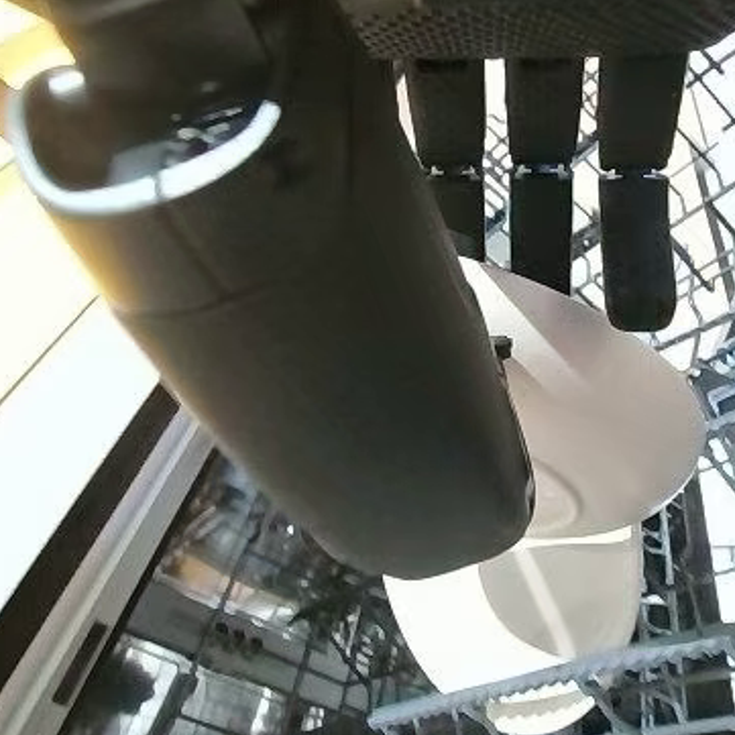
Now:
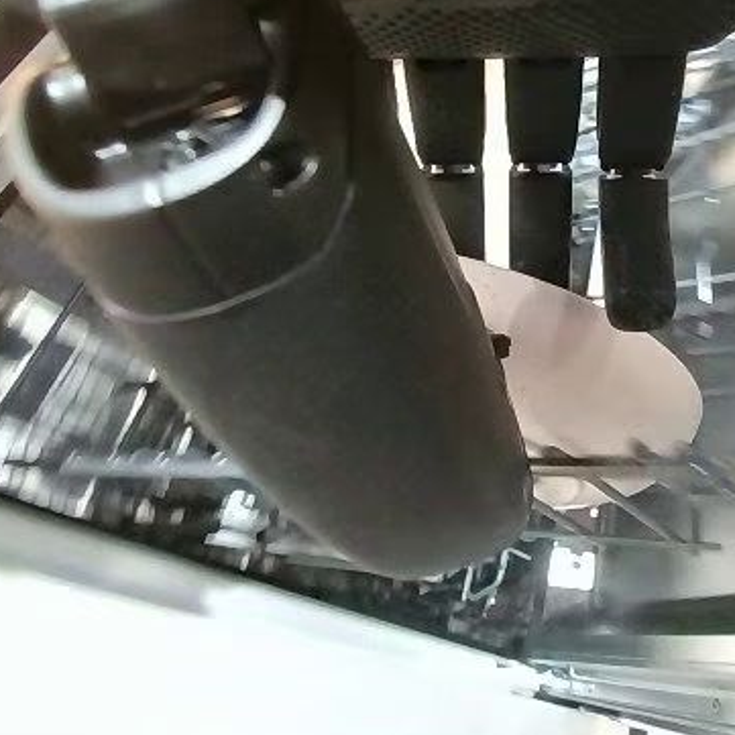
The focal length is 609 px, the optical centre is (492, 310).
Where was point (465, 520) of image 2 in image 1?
on the gripper
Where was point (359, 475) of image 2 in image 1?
on the gripper
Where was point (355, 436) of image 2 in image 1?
on the gripper
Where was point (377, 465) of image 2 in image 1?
on the gripper
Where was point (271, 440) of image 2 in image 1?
on the gripper
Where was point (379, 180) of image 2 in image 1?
on the gripper
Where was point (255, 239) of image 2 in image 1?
on the gripper
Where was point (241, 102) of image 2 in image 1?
on the gripper
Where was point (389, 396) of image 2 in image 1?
on the gripper
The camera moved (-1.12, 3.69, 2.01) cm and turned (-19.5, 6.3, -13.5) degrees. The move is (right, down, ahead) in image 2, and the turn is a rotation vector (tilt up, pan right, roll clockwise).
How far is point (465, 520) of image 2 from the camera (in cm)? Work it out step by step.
Match in image 1: it moves with the camera, so can't triangulate
Depth: about 8.2 cm
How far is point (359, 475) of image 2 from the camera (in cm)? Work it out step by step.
Match in image 1: it moves with the camera, so can't triangulate
Depth: about 6.9 cm
